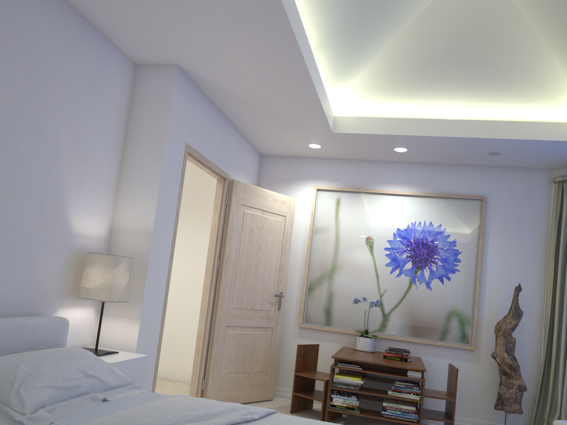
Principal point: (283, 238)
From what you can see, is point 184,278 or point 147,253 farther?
point 184,278

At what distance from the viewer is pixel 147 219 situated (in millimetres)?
3186

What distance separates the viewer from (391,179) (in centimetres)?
496

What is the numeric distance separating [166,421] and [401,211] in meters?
3.56

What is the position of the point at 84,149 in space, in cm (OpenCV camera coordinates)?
(-118, -53, 290)

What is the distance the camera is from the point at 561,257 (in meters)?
4.36

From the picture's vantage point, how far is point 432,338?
15.3ft

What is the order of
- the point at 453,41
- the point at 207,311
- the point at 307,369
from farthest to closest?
1. the point at 307,369
2. the point at 207,311
3. the point at 453,41

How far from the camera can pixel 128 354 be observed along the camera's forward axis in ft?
9.65

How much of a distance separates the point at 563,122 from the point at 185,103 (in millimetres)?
2942

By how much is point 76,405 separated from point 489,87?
366 centimetres

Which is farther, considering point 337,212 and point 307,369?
point 337,212

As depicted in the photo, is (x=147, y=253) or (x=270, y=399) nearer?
(x=147, y=253)

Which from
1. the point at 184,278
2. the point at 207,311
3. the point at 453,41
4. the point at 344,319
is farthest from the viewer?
the point at 184,278

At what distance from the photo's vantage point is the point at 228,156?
436cm

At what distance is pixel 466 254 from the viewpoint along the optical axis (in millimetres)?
4701

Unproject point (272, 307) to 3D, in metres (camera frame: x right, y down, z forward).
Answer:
(-0.11, 0.67, 4.79)

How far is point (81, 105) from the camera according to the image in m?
2.83

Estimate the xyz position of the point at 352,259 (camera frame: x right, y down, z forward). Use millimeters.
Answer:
(700, 211, 4938)

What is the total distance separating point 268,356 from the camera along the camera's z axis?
476 cm

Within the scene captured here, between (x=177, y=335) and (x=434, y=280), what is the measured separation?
273cm

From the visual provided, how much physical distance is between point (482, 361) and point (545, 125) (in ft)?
7.07

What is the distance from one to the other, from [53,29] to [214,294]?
2436 mm
